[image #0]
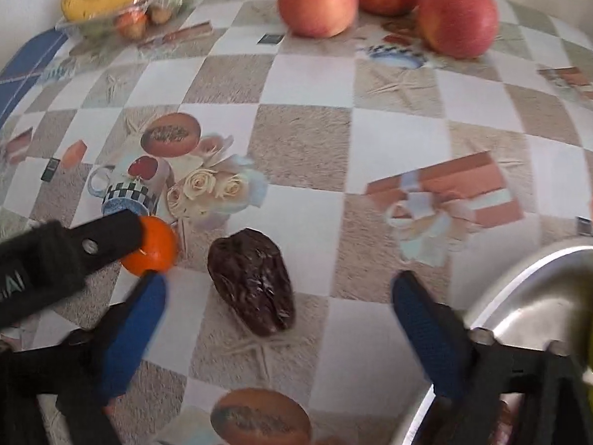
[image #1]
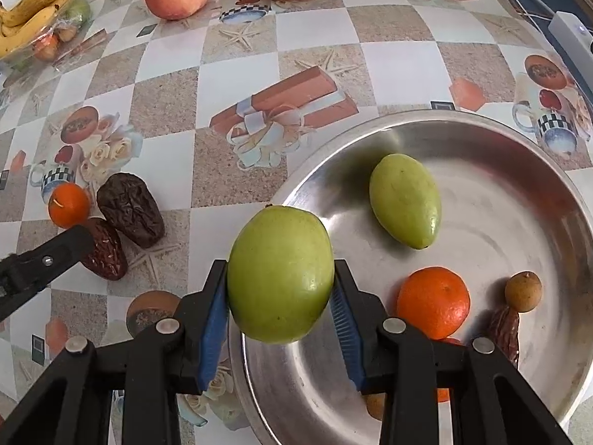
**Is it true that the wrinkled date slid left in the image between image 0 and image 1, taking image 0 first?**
yes

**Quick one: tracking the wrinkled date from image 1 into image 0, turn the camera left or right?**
right

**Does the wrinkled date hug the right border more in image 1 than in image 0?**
no

